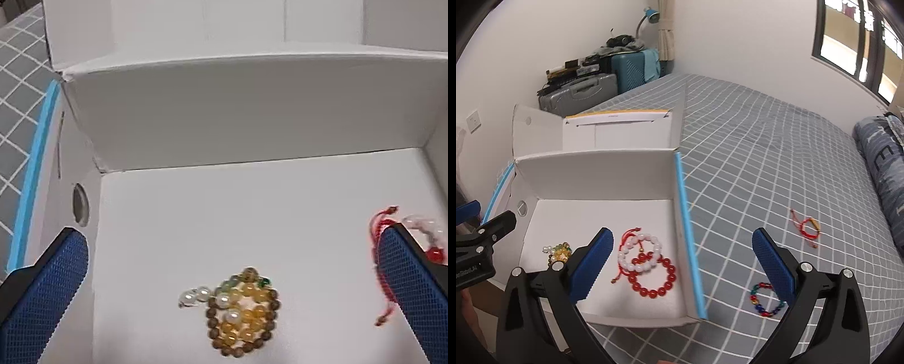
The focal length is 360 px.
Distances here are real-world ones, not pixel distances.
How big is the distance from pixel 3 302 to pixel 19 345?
1.1 cm

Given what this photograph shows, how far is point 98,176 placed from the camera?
12.38 inches

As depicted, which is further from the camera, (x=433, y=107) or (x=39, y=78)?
(x=39, y=78)

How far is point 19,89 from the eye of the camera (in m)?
0.39

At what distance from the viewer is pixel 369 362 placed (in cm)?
23.5

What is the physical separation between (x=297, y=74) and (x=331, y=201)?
0.12m

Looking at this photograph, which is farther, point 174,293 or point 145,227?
point 145,227

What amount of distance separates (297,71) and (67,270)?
20.9 cm

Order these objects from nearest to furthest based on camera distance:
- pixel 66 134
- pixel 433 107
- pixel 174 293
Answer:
pixel 66 134
pixel 174 293
pixel 433 107

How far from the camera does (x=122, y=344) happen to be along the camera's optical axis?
24.7 centimetres

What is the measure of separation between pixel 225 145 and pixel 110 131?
3.87 inches

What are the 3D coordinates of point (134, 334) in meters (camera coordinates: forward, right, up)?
(0.251, -0.067, -0.117)

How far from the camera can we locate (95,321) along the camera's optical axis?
0.837 feet

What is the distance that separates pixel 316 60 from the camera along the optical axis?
24.1cm

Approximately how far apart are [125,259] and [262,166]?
0.15 m

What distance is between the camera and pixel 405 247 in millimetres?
95

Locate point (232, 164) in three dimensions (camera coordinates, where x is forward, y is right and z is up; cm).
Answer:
(33.2, 0.8, 1.6)

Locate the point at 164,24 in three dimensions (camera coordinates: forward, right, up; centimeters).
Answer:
(42.6, -7.7, 19.8)

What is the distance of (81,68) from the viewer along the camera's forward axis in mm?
229

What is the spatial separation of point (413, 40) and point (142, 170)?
31.4 cm

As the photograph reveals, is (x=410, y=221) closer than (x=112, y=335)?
No

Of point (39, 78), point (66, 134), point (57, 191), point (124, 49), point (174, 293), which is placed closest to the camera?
point (57, 191)

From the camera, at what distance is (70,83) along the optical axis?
23.2 cm
